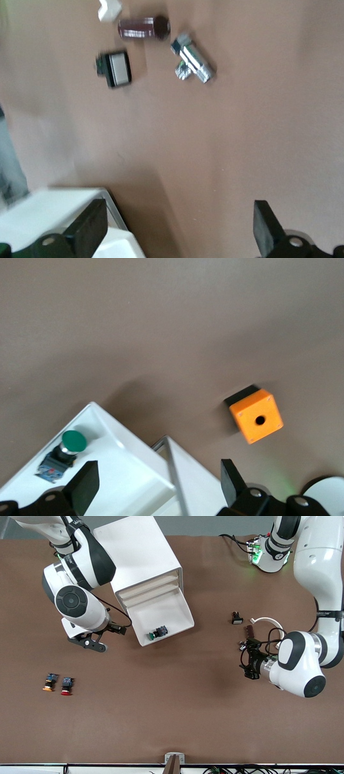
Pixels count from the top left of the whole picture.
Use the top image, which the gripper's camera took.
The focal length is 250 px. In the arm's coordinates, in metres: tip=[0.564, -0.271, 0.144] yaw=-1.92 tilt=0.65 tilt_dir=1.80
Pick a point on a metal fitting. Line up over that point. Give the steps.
Metal fitting: at (192, 60)
Going straight down, the gripper lands at: (259, 126)
Offset right in the picture: about -0.076 m
Offset up in the picture: about 0.070 m
Picture right, in the arm's axes = (cos(yaw), sin(yaw)) = (cos(-1.92), sin(-1.92)) = (-0.342, -0.940)
Picture up, in the arm's axes = (-sin(yaw), cos(yaw)) = (0.940, -0.342)
Move = offset right * picture right + offset up * picture up = -0.076 * (-0.342, -0.940) + 0.070 * (0.940, -0.342) = (0.092, 0.047) m
Goal = tip + move = (0.564, -0.271) + (0.092, 0.047) = (0.656, -0.224) m
Distance to move = sqrt(0.092^2 + 0.047^2) = 0.103 m
Lined up to begin with (within 0.02 m)? 0.103 >= 0.02, so no
